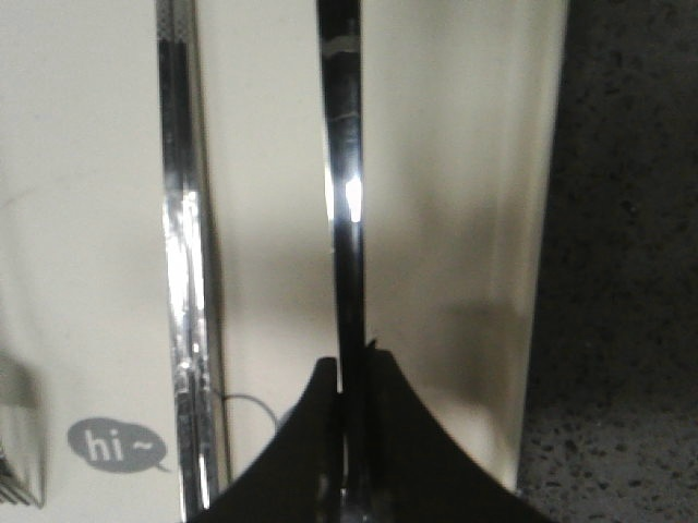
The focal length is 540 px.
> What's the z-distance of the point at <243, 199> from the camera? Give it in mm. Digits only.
141
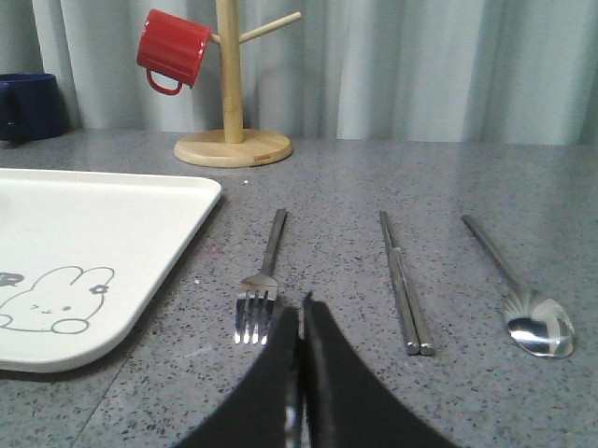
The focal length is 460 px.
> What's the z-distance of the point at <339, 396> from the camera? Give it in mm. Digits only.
74
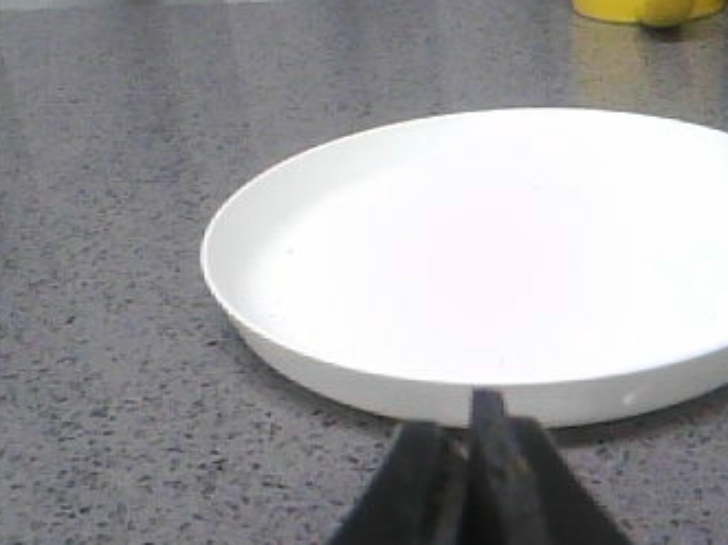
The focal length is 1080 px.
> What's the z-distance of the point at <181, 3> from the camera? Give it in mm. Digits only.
705
